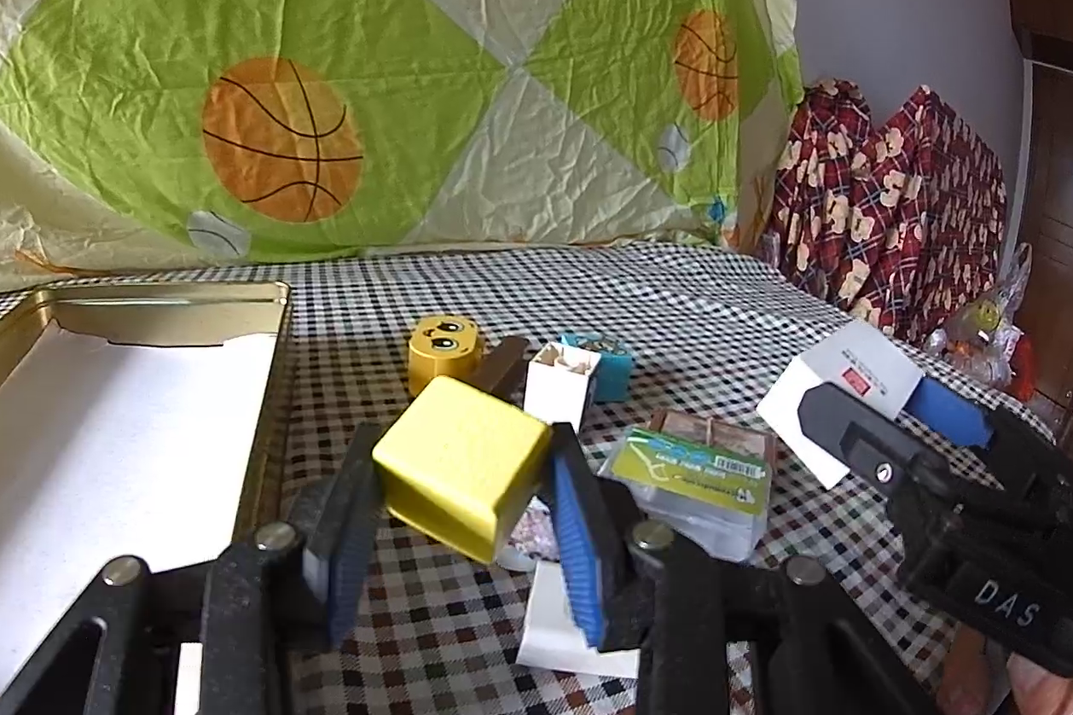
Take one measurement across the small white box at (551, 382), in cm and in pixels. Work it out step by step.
Actual size ≈ 3.3 cm
Endpoints: (527, 376), (591, 392)
Apparent size = √((591 − 527)² + (392 − 376)²) = 66 px
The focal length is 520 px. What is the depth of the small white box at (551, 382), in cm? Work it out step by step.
Depth = focal length × actual size ÷ apparent size = 520 × 3.3 ÷ 66 = 26.0 cm
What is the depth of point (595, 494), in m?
0.089
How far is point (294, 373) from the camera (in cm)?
30.9
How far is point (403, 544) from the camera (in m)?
0.192
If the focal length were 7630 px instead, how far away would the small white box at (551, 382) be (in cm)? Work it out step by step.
Depth = focal length × actual size ÷ apparent size = 7630 × 3.3 ÷ 66 = 381.5 cm
